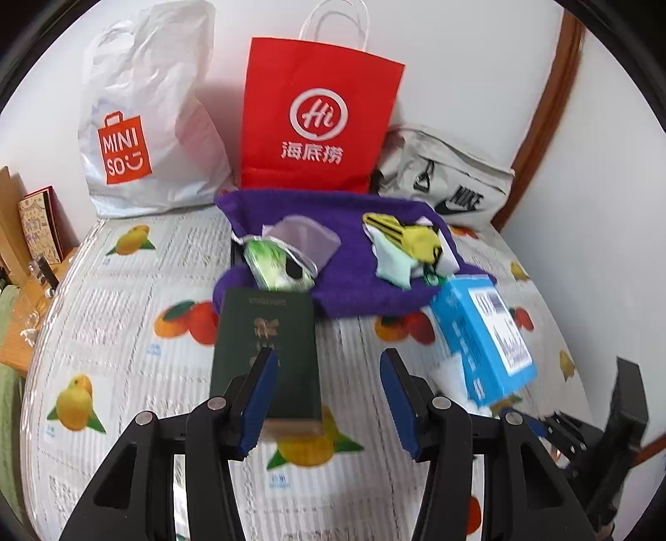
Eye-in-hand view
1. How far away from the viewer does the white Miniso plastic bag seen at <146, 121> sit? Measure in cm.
Its depth is about 19.6 cm.
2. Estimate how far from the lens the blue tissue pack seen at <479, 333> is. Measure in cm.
Close to 24.3 cm.
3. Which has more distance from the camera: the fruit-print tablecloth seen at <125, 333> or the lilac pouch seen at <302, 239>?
Farther: the lilac pouch
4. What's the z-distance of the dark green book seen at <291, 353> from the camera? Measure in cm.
Somewhere near 18.1 cm.
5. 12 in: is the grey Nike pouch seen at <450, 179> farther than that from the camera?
Yes
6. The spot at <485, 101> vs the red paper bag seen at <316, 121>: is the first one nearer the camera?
No
